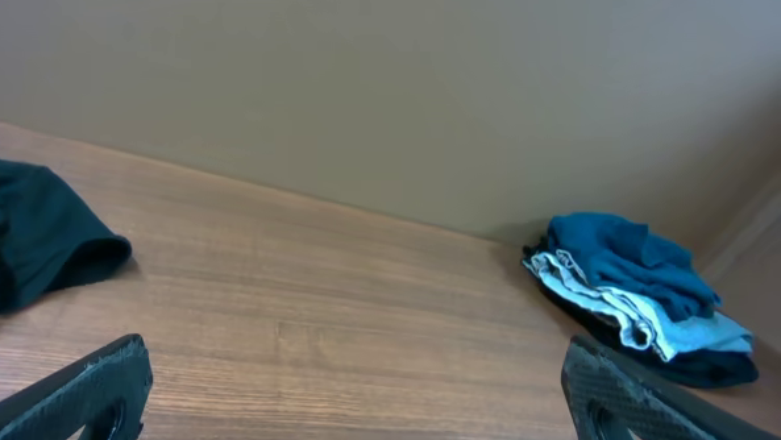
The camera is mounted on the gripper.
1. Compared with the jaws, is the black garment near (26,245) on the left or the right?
Left.
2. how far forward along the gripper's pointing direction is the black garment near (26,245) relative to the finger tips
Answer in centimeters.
Around 23.1 cm forward.
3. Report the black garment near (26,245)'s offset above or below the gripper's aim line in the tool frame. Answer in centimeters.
Shift 11.4 cm down.
